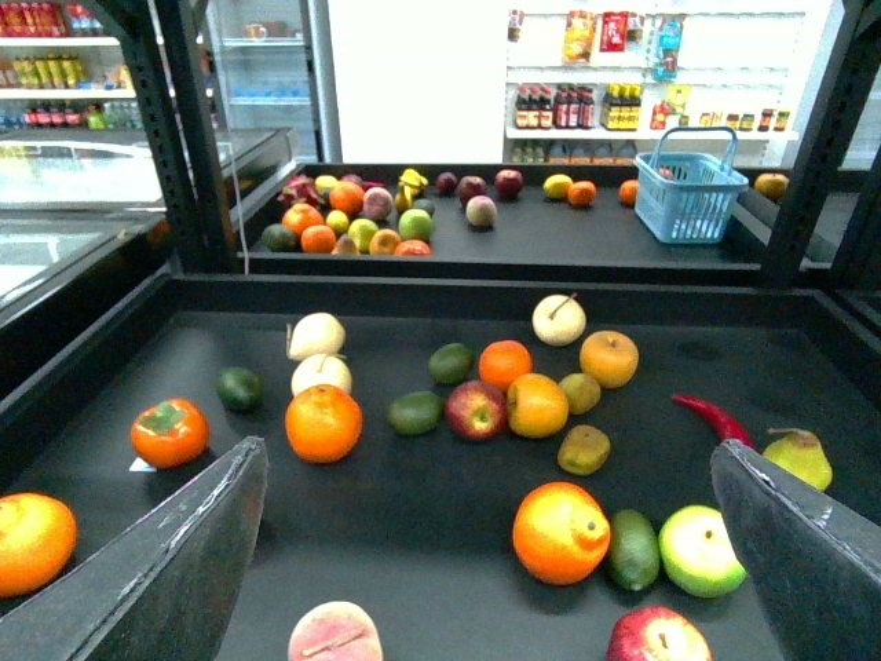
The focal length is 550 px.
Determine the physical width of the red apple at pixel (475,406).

Approx. 8.0 centimetres.

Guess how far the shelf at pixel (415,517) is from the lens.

Approx. 63.3 centimetres.

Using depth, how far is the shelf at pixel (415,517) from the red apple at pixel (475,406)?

Approx. 16.2 centimetres.

